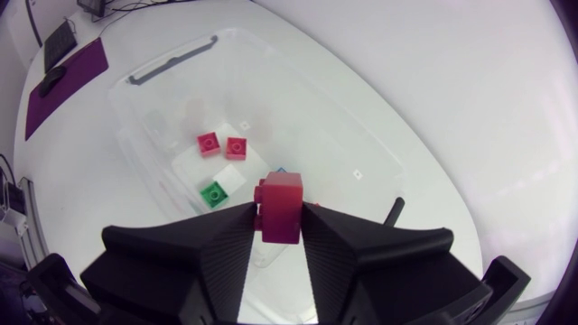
[request] Is the red plastic duplo brick located at [281, 207] further away from the camera than point [154, 141]?
1: Yes
2: No
[reply] 2
[request] Depth of point [420, 189] from the viewer?
1: 842 millimetres
2: 404 millimetres
3: 194 millimetres
[reply] 2
[request] How far away does point [257, 288] sit from the point where this was shot?
1: 143 millimetres
2: 446 millimetres
3: 787 millimetres
4: 252 millimetres
[reply] 4
[request] Which of point [250, 9] or point [144, 208] is the shorter distance from the camera?
1: point [144, 208]
2: point [250, 9]
[reply] 1
[request] What's the depth to point [427, 30]?
1: 510 millimetres
2: 323 millimetres
[reply] 2
[request] Let me know whether point [275, 41] is farther from the camera than 900 millimetres.
1: Yes
2: No
[reply] 2
